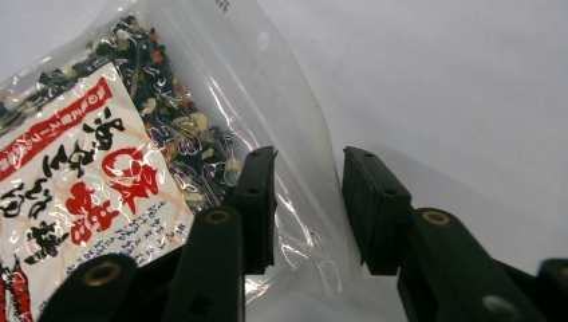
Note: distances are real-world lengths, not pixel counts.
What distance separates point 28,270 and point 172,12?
146 millimetres

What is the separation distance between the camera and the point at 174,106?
0.142m

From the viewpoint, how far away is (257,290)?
4.83 inches

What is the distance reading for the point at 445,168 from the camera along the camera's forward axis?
11.9 cm

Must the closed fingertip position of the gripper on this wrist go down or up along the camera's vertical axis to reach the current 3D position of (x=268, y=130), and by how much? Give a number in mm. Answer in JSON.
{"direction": "up", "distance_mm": 23}

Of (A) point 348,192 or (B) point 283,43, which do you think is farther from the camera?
(B) point 283,43

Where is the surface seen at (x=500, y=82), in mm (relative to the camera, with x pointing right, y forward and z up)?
(91, 120, 33)

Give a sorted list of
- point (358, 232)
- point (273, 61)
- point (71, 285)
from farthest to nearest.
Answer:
point (273, 61) → point (358, 232) → point (71, 285)

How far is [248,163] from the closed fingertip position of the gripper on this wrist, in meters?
0.028

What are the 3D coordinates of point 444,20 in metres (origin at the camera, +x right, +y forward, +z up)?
(0.072, 0.130, 0.063)

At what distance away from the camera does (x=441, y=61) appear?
127mm

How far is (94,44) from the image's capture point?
163 mm

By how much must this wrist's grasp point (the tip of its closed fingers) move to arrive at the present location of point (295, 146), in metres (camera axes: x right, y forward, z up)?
(-0.003, 0.017, 0.015)

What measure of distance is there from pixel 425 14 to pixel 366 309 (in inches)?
5.16

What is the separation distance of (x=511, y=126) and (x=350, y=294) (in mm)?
94

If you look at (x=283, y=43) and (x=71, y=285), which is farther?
(x=283, y=43)

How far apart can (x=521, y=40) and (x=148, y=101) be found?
170 mm

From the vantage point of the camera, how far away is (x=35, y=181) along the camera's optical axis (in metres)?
0.139

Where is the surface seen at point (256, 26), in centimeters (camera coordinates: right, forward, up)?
(-1.3, 14.9, 7.0)

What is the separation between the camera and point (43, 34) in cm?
17.9

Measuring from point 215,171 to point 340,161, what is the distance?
0.185ft

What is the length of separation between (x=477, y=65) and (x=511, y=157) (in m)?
0.041

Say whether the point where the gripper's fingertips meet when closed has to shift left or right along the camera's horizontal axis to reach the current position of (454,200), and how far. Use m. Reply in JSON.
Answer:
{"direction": "right", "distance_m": 0.060}

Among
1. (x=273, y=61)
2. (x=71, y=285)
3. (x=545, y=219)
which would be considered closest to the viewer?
(x=71, y=285)

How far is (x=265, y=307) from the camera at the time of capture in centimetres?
12.2

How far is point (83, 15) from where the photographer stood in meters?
0.175
